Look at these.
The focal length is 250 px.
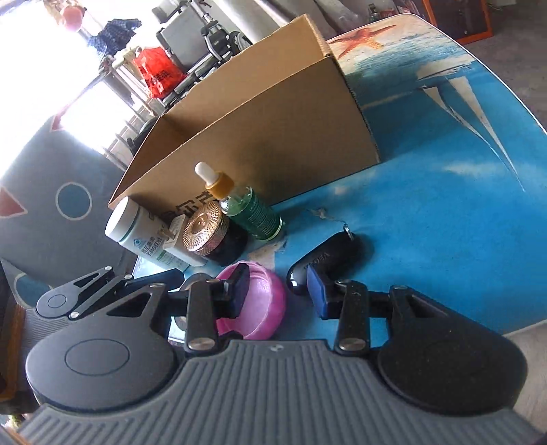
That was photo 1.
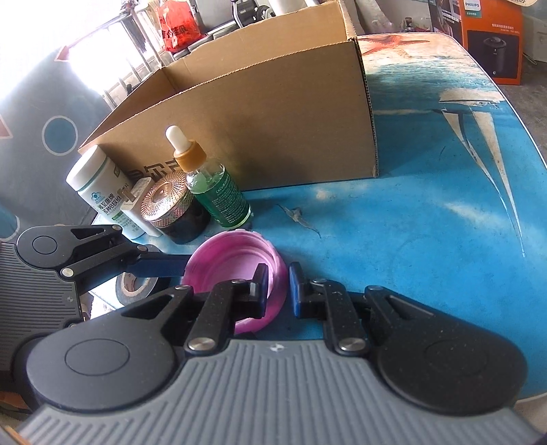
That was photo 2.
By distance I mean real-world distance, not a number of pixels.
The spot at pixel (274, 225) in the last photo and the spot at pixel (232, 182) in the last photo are 48 mm apart.
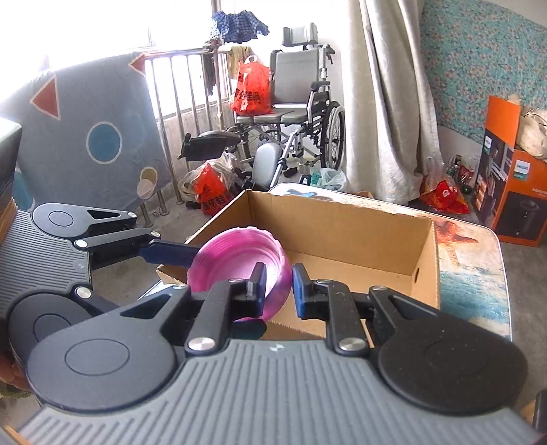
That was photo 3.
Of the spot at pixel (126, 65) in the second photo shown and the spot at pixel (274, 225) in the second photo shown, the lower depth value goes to the spot at pixel (274, 225) in the second photo shown.
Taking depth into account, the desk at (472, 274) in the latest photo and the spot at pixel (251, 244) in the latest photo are 438 mm apart.
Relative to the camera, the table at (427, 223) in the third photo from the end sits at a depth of 171 mm.
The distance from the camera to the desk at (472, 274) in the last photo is 362 mm.
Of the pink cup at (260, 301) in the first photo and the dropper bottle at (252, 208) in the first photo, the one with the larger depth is the dropper bottle.
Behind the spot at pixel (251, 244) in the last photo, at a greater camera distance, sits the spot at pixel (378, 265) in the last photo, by 236 mm.
